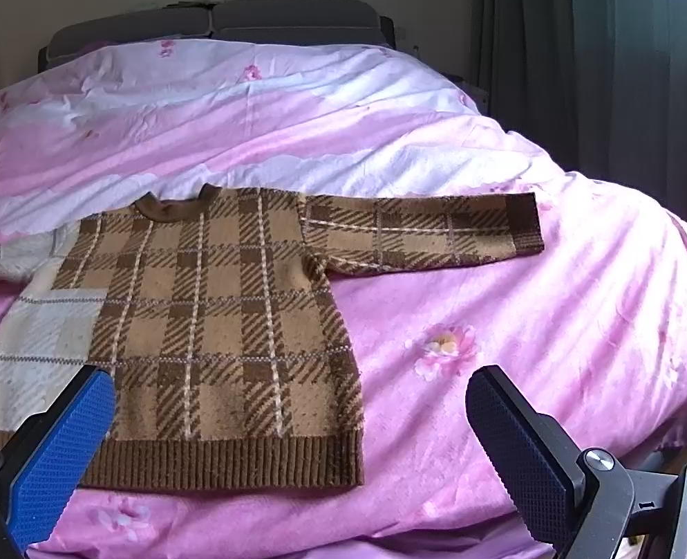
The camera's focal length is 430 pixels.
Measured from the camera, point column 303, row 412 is 0.351 m away.
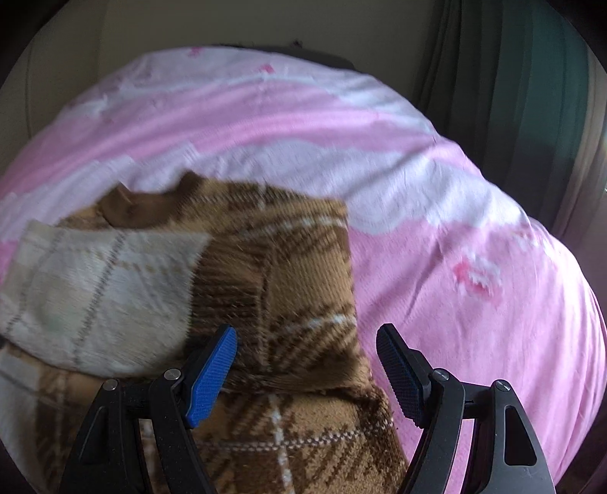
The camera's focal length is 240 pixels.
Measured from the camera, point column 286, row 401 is 0.116 m away.
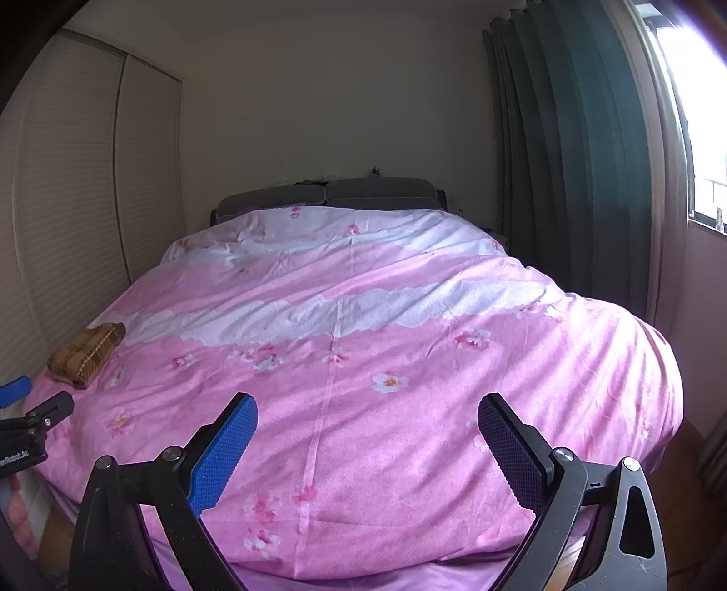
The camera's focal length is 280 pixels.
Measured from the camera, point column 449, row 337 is 0.523 m away.
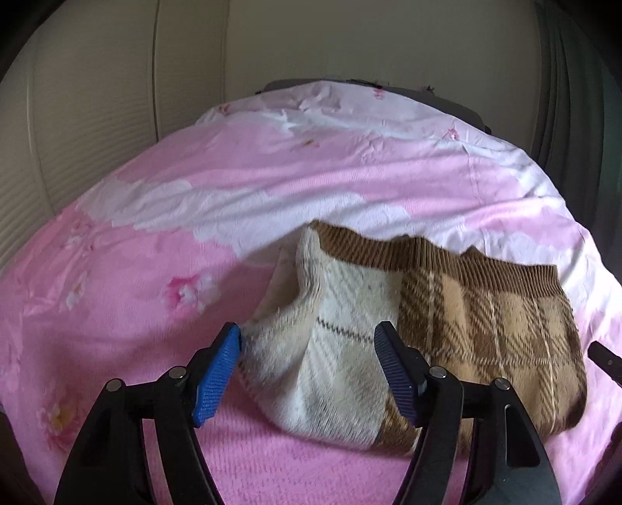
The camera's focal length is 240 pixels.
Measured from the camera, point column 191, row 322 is 0.201 m away.
